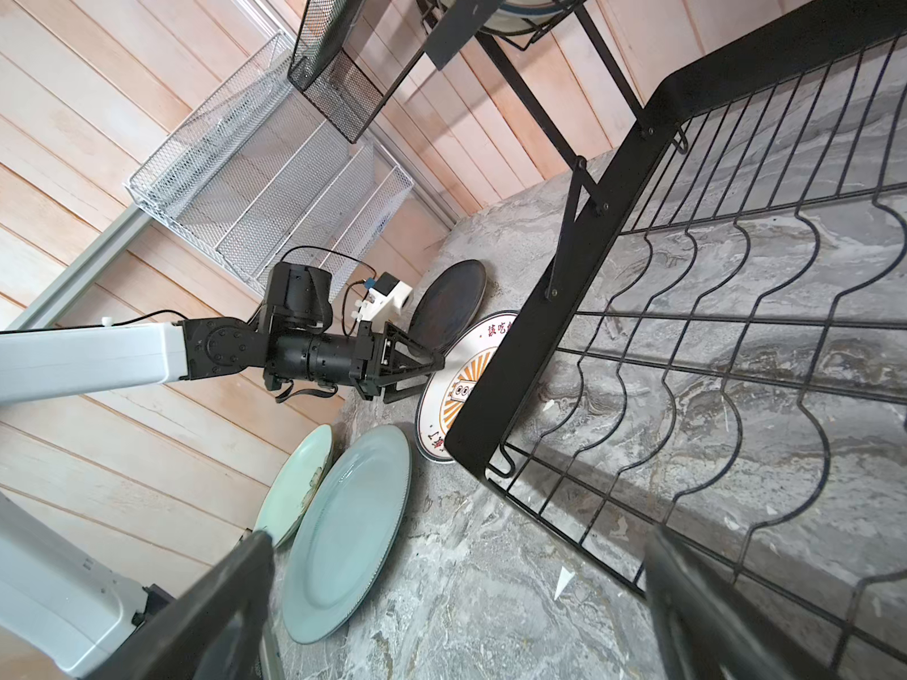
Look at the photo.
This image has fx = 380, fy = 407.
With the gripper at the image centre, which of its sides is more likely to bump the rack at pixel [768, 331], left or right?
Right
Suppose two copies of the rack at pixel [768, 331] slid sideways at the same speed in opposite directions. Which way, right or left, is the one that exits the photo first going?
Right
